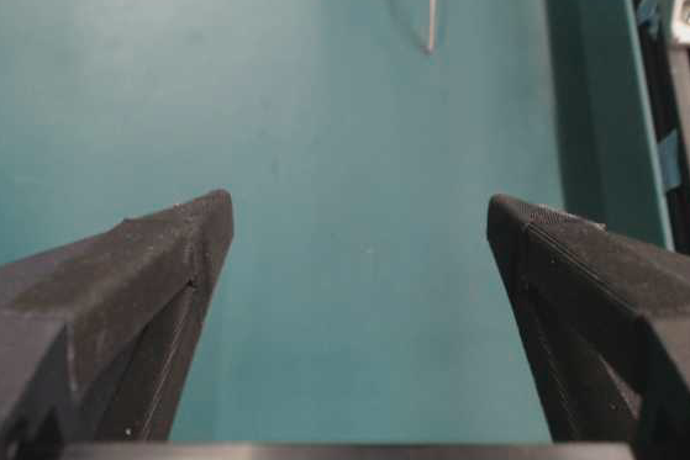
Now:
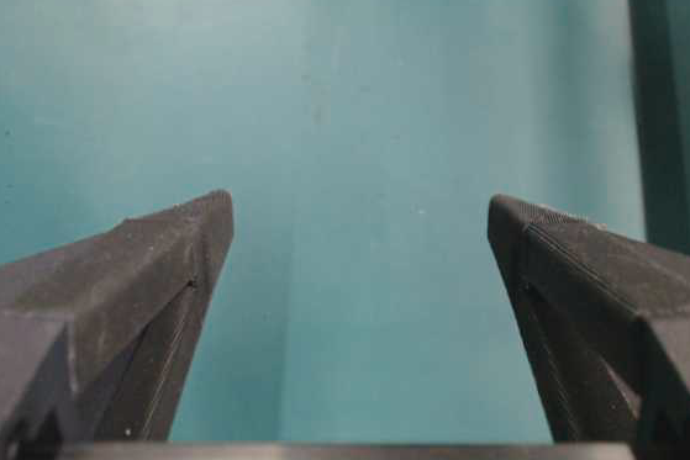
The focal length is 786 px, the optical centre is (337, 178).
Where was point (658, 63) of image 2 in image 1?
[579, 113]
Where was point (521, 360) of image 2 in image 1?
[461, 383]
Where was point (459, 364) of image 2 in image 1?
[405, 388]
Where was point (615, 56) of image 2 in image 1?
[540, 108]
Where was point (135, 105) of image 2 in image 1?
[108, 164]
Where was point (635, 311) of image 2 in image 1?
on the gripper
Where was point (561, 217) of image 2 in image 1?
on the gripper
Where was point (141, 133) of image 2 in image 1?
[113, 189]
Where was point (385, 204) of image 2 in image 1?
[336, 246]
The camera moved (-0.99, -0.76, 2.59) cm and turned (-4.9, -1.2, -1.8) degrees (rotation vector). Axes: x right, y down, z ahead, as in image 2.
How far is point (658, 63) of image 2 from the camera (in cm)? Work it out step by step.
Match in image 1: (579, 113)
Lens distortion: small
Corrected for the turn = (579, 113) rotated by (4.9, 1.2, 1.8) degrees = (603, 52)
Parallax in x = 603 − 658 = -55 px
Pixels from centre = 603 − 337 = 266 px
Depth = (focal length × move right − pixels from centre × move ahead) / parallax = (786 × (-0.99) − 266 × 2.59) / (-55) = (-778.14 − 688.94) / (-55) = -1467.08 / (-55) = 26.7 cm
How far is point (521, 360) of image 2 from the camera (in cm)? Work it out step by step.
Match in image 1: (461, 383)
Lens distortion: small
Corrected for the turn = (461, 383) rotated by (4.9, 1.2, 1.8) degrees = (470, 317)
Parallax in x = 470 − 521 = -51 px
Pixels from centre = 470 − 337 = 133 px
Depth = (focal length × move right − pixels from centre × move ahead) / parallax = (786 × (-0.99) − 133 × 2.59) / (-51) = (-778.14 − 344.47) / (-51) = -1122.61 / (-51) = 22.0 cm
